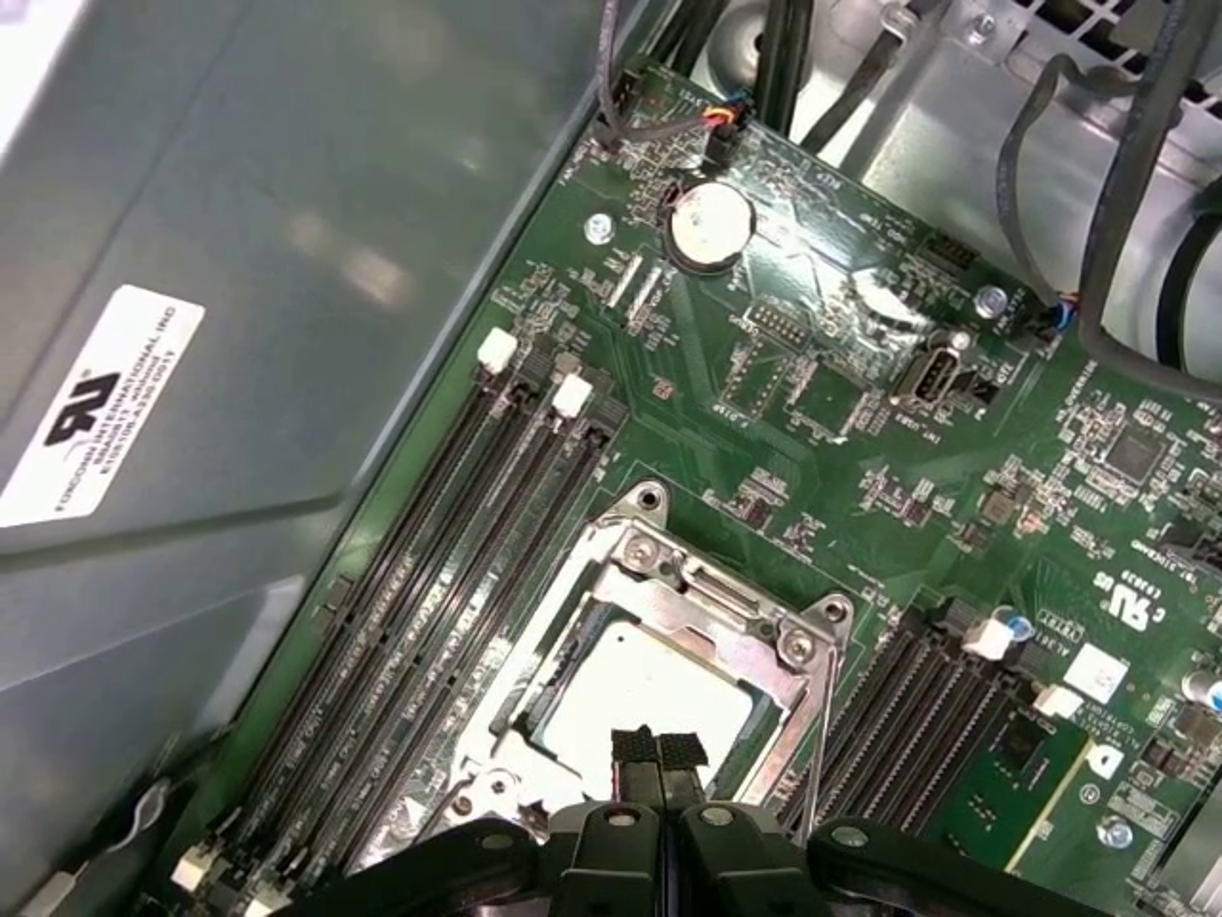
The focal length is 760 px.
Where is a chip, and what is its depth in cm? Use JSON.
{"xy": [1135, 453], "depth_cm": 19.1}
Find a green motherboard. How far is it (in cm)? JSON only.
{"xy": [863, 419], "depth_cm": 19.2}
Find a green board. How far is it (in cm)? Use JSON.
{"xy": [1028, 497], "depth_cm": 19.2}
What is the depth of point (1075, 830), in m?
0.195
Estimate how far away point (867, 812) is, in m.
0.193
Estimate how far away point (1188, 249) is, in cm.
19.3
